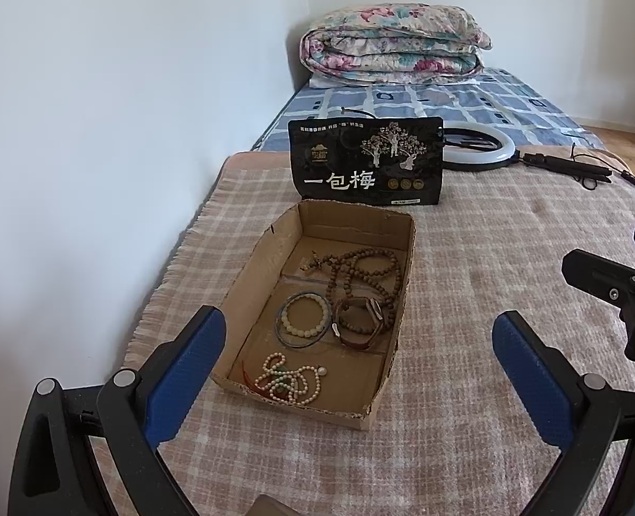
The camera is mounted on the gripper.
**Question:** Is the separation between the plaid blanket seen at x=486, y=255 and the camera under 0.6 m?
A: Yes
B: No
**Answer:** A: Yes

**Question:** Tell me the distance between the brown strap seen at x=357, y=326 and the point at x=324, y=427.
A: 0.236 m
B: 0.119 m
C: 0.167 m
**Answer:** B: 0.119 m

**Question:** What's the depth of the cardboard box seen at x=361, y=223 in this frame?
A: 0.421 m
B: 1.343 m
C: 0.752 m
D: 0.236 m
**Answer:** A: 0.421 m

**Question:** How far is the point at x=160, y=154 from me, looking through this camera?
A: 0.299 m
B: 0.454 m
**Answer:** B: 0.454 m

**Question:** Need depth of the black snack bag seen at x=365, y=164 from the camera.
A: 0.474 m
B: 0.159 m
C: 0.274 m
D: 0.092 m
**Answer:** A: 0.474 m

**Question:** Where along the depth axis is the brown strap seen at x=357, y=326, counting from the camera?
A: 0.349 m
B: 0.699 m
C: 1.401 m
**Answer:** A: 0.349 m

**Question:** The point at x=431, y=427 or the folded quilt seen at x=394, y=41, farther from camera?
A: the folded quilt seen at x=394, y=41
B: the point at x=431, y=427
**Answer:** A: the folded quilt seen at x=394, y=41

**Question:** nearer the camera? the point at x=262, y=360 or the point at x=561, y=220
A: the point at x=561, y=220
B: the point at x=262, y=360
**Answer:** B: the point at x=262, y=360

